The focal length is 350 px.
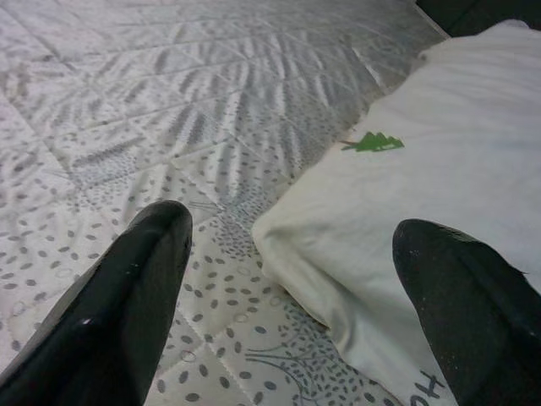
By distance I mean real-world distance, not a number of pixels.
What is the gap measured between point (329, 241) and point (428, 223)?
6.40 inches

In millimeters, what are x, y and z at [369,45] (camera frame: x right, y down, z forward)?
(230, -376, 820)

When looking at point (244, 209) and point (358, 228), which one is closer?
point (358, 228)

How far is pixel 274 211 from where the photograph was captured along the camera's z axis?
0.931ft

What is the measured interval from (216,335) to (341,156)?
0.576 ft

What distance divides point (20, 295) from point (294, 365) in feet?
0.706

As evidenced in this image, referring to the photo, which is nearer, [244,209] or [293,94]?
[244,209]

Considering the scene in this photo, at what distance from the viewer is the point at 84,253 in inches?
11.58

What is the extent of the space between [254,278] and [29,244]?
0.639 feet

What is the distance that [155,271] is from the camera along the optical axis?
0.072 meters

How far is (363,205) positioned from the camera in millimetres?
251

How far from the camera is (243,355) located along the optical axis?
0.257m

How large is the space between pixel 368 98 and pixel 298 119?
175mm

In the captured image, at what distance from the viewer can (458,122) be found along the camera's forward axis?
0.286 meters

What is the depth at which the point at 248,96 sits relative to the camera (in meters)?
0.538

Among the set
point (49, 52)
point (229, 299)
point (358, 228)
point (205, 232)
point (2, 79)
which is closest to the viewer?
point (358, 228)

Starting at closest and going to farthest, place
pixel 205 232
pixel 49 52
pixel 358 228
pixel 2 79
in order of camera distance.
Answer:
pixel 358 228 < pixel 205 232 < pixel 2 79 < pixel 49 52

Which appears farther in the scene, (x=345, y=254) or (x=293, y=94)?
(x=293, y=94)

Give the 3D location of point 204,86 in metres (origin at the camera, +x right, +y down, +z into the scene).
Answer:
(-0.109, -0.180, 0.534)

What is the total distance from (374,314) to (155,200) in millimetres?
233

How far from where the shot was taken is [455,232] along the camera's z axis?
8.7 cm

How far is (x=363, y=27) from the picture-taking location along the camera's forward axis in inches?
35.76

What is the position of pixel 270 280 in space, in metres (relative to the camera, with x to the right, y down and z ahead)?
(-0.004, 0.070, 0.308)
